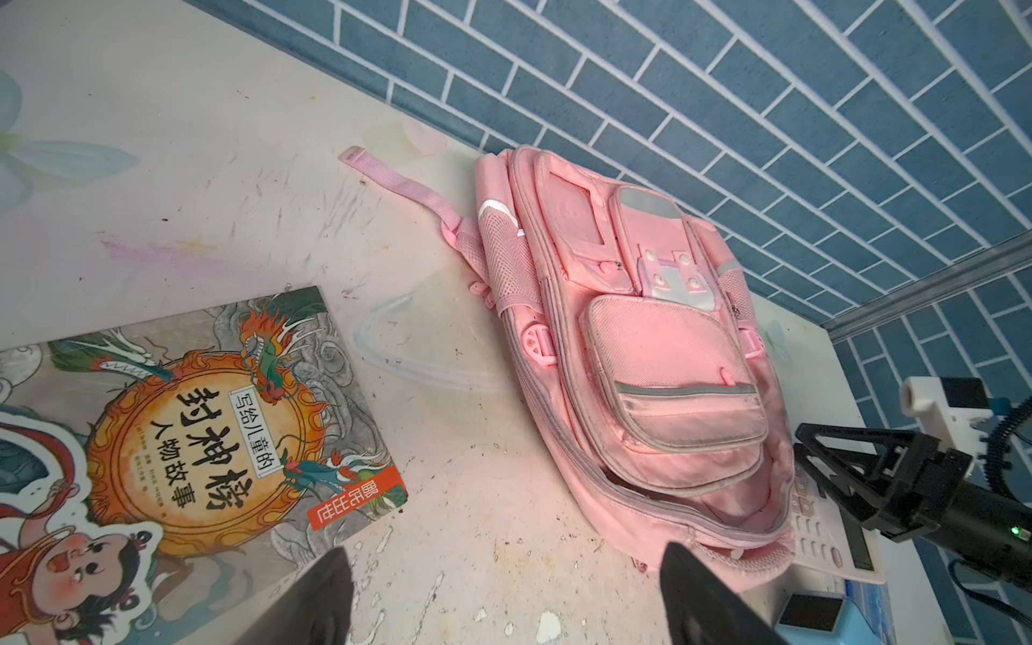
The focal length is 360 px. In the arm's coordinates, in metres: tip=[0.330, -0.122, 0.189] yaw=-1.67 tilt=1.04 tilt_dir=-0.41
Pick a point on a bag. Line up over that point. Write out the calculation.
Bag: at (614, 278)
Where the gripper would land: (371, 564)
Offset right in the picture ≈ 0.195 m
Offset up in the picture ≈ 0.241 m
Picture right, in the arm's axes = (cos(yaw), sin(yaw)) = (cos(-1.67), sin(-1.67)) = (-0.099, -0.995)
Picture up, in the arm's axes = (-sin(yaw), cos(yaw)) = (0.995, -0.099)
Move = offset right · picture right + offset up · picture up = 0.195 · (-0.099, -0.995) + 0.241 · (0.995, -0.099) = (0.220, -0.218) m
New position = tip + move = (0.330, -0.122) + (0.220, -0.218) = (0.550, -0.340) m
Length of the move = √(0.220² + (-0.218)²) = 0.310 m
Already lined up (within 0.02 m)? 0.310 ≥ 0.02, so no
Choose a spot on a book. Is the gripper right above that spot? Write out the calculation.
Book: at (195, 458)
Where the gripper would land: (371, 564)
Offset right in the picture ≈ -0.110 m
Offset up in the picture ≈ 0.052 m
Picture right, in the arm's axes = (cos(yaw), sin(yaw)) = (cos(-1.67), sin(-1.67)) = (-0.099, -0.995)
Picture up, in the arm's axes = (-sin(yaw), cos(yaw)) = (0.995, -0.099)
Move = offset right · picture right + offset up · picture up = -0.110 · (-0.099, -0.995) + 0.052 · (0.995, -0.099) = (0.063, 0.104) m
New position = tip + move = (0.330, -0.122) + (0.063, 0.104) = (0.393, -0.018) m
Length of the move = √(0.063² + 0.104²) = 0.122 m
Lined up (within 0.02 m)? 0.122 ≥ 0.02, so no
